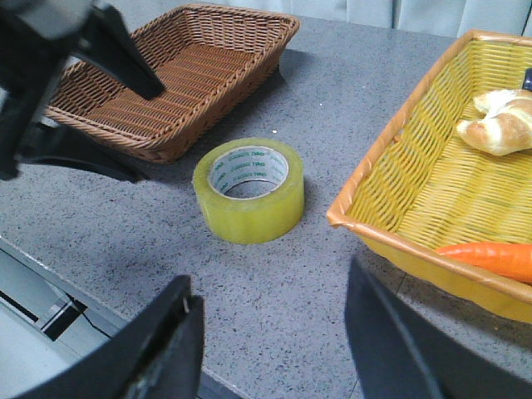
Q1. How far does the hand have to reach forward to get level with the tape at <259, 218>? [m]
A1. 0.247 metres.

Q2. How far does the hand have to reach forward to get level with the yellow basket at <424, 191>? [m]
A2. 0.290 metres.

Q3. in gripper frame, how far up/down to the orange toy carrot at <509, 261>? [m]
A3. Move 0.087 metres down.

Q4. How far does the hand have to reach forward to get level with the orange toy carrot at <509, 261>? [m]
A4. 0.172 metres.

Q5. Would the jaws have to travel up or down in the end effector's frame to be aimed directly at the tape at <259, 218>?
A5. Go down.

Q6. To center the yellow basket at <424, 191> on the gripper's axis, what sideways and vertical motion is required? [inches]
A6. Move 6.2 inches right and 3.0 inches down.

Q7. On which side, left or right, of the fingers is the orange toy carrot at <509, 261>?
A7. Right, as far as I can tell.

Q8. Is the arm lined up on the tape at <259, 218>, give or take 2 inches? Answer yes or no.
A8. No

